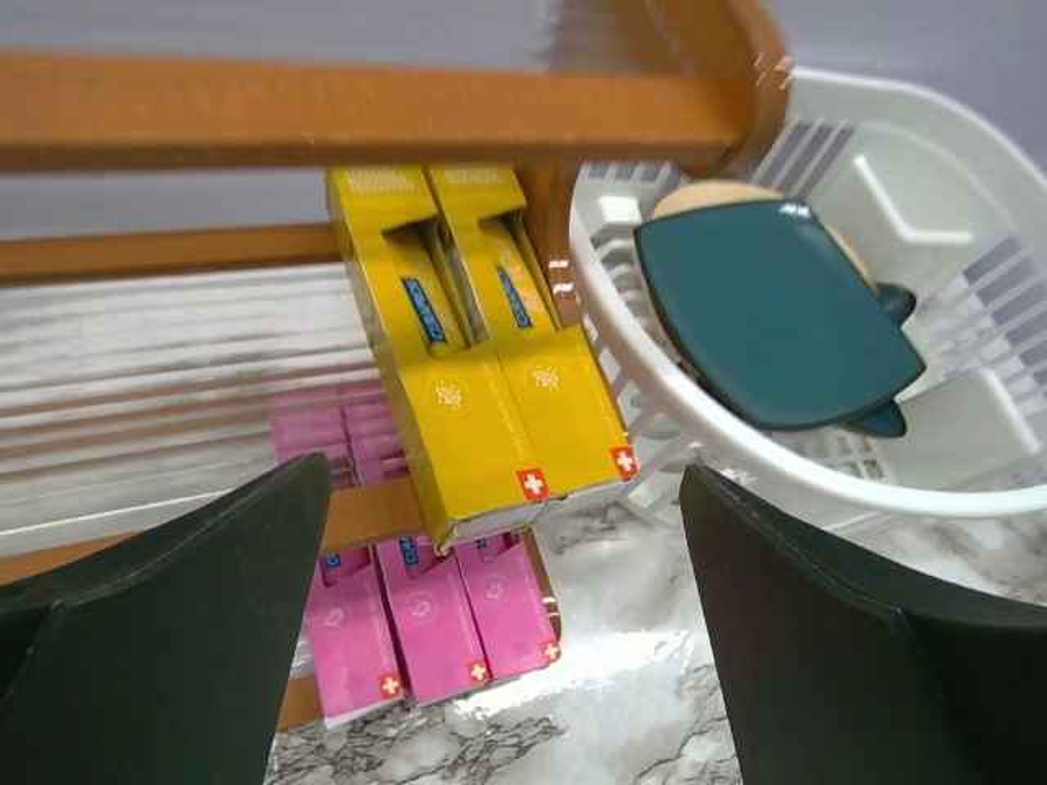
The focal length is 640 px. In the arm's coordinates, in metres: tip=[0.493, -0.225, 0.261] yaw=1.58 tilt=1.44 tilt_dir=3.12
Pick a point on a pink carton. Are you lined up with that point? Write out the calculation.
Pink carton: at (442, 650)
Where the gripper would land if it went straight down: (410, 641)
Error right in the image ≈ 0.015 m
Error up in the image ≈ -0.003 m
Image right, in the arm's axes = (cos(yaw), sin(yaw)) = (cos(1.58), sin(1.58)) = (-0.009, 1.000)
Image up, in the arm's axes = (-sin(yaw), cos(yaw)) = (-1.000, -0.009)
Move = error right × image right + error up × image up = 0.015 × (-0.009, 1.000) + (-0.003) × (-1.000, -0.009) = (0.003, 0.015) m
New position = tip + move = (0.493, -0.225) + (0.003, 0.015) = (0.496, -0.210) m
Distance to move = √(0.003² + 0.015²) = 0.015 m
Lined up (within 0.02 m)? 0.015 < 0.02, so yes
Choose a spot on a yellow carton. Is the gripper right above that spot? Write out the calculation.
Yellow carton: at (478, 475)
Where the gripper would land if it went straight down: (410, 641)
Error right in the image ≈ 0.003 m
Error up in the image ≈ 0.023 m
Image right, in the arm's axes = (cos(yaw), sin(yaw)) = (cos(1.58), sin(1.58)) = (-0.009, 1.000)
Image up, in the arm's axes = (-sin(yaw), cos(yaw)) = (-1.000, -0.009)
Move = error right × image right + error up × image up = 0.003 × (-0.009, 1.000) + 0.023 × (-1.000, -0.009) = (-0.023, 0.003) m
New position = tip + move = (0.493, -0.225) + (-0.023, 0.003) = (0.470, -0.222) m
Distance to move = √((-0.023)² + 0.003²) = 0.023 m
Lined up (within 0.02 m)? 0.023 ≥ 0.02, so no
